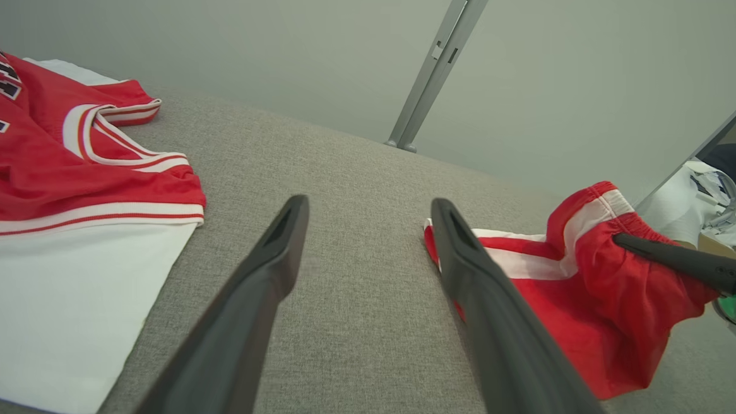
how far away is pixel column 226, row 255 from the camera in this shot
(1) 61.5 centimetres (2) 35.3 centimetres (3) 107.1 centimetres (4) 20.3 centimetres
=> 4
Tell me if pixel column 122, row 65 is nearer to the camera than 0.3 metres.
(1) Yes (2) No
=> 2
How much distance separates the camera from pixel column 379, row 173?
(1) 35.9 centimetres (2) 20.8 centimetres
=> 1
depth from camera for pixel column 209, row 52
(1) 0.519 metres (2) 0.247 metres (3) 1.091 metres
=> 1
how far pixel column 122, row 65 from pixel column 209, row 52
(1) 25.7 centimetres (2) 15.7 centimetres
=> 2
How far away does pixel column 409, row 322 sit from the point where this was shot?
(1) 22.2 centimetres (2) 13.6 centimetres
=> 1
